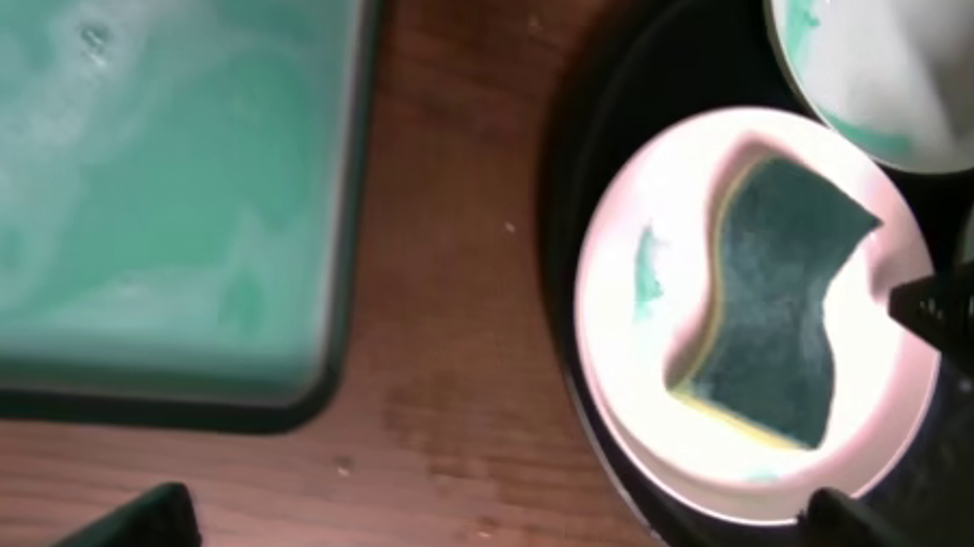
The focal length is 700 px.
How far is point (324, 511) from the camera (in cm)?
28.1
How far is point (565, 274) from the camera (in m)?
0.306
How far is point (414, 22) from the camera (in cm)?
30.8
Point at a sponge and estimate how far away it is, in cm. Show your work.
Pixel: (787, 231)
Edges: (741, 428), (809, 170)
Apparent span = sqrt((809 - 741)^2 + (428 - 170)^2) = 267 px
Actual span ≈ 11.7 cm
Distance = focal length * actual span / apparent span = 700 * 11.7 / 267 = 30.7 cm
